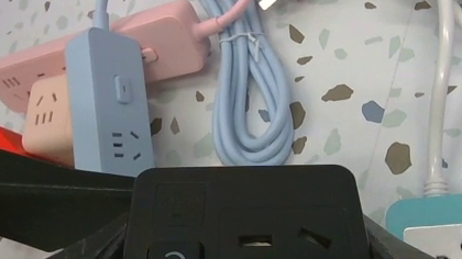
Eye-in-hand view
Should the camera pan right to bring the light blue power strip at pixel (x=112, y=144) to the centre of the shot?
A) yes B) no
B
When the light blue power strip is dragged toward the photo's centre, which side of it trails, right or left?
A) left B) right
A
